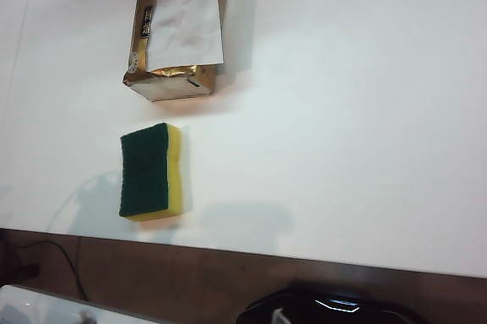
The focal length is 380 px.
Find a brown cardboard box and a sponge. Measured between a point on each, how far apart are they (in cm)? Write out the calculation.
Brown cardboard box: pixel (176, 82), depth ~ 42.6 cm
Sponge: pixel (152, 180), depth ~ 43.1 cm
Offset in the image plane ~ 11.3 cm
Depth offset = 43.1 - 42.6 = 0.5 cm
Straight-line distance = sqrt(offset in the image plane**2 + depth offset**2) = sqrt(11.3**2 + 0.5**2) = 11.3 cm
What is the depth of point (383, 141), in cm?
33.6
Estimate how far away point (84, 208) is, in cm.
52.7
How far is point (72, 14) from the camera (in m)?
0.643
